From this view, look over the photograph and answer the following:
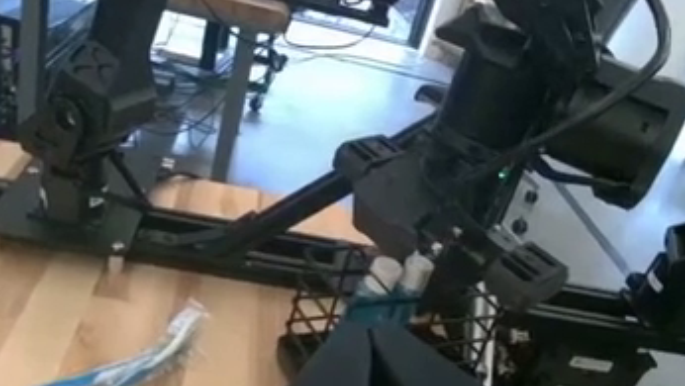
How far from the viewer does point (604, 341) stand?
2.145 ft

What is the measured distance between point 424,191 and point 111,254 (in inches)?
11.53

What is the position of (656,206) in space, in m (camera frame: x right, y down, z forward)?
(1.691, 0.080, 3.537)

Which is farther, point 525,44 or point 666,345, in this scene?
point 666,345

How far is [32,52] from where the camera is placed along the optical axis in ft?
5.650

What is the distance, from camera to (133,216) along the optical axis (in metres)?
0.587

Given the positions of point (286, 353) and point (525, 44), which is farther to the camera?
point (286, 353)

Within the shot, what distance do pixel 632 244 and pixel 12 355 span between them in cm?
308.0

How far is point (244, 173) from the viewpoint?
260.6 cm

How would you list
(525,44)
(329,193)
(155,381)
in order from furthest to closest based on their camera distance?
(329,193), (155,381), (525,44)

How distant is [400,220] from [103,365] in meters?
0.243

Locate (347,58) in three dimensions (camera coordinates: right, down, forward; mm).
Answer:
(27, -930, 4537)

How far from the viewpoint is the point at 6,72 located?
225.6 cm

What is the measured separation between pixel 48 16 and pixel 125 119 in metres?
1.427

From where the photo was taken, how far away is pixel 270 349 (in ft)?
1.703

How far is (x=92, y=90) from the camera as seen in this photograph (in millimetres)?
492

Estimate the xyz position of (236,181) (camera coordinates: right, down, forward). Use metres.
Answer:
(-0.420, -0.044, 2.522)

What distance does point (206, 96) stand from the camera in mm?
2804

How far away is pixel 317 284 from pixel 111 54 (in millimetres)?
270

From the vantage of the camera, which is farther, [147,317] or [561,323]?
[561,323]

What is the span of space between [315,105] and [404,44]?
5.032 feet

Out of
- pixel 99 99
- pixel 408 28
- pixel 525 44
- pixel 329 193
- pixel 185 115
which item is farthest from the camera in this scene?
pixel 408 28

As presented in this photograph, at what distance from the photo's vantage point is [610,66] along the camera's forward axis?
0.373 m
